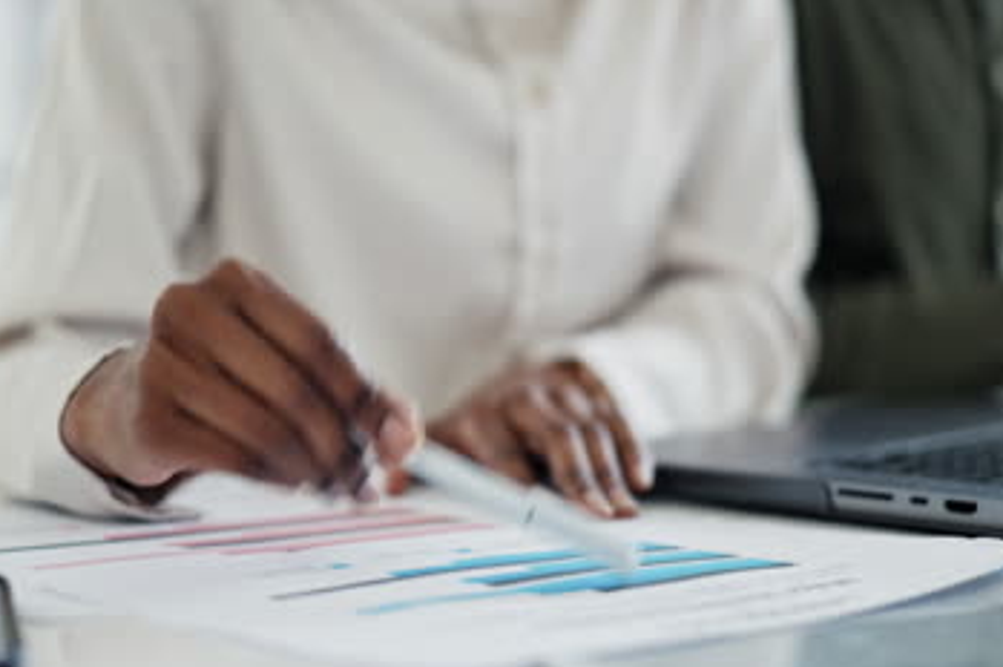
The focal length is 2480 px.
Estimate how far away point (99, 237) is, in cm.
96.1
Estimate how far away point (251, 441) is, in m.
0.71
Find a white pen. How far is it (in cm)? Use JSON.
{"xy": [518, 504], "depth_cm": 69.1}
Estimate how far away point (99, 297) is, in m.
0.95
